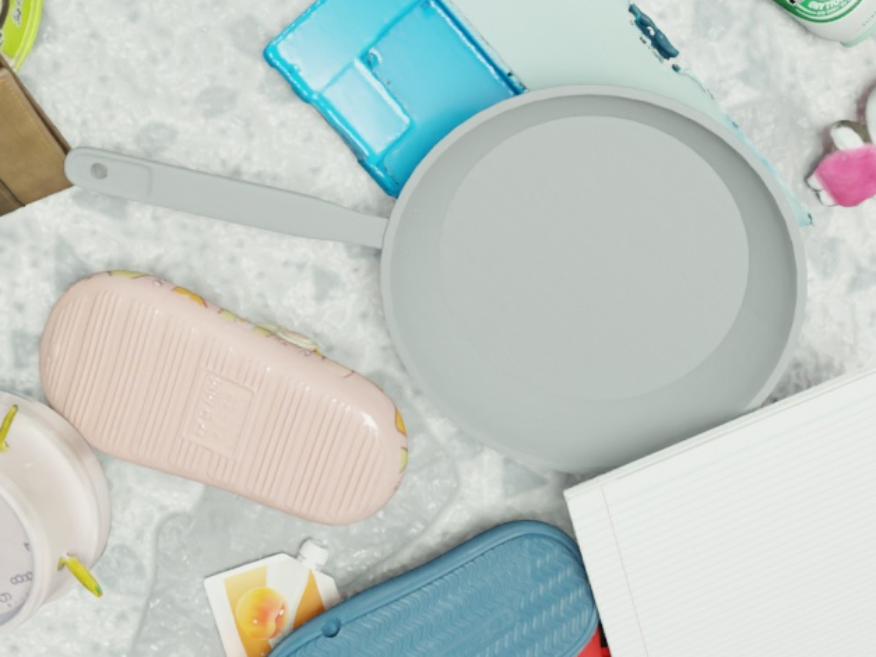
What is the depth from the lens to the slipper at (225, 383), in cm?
63.8
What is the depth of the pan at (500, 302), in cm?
62.2
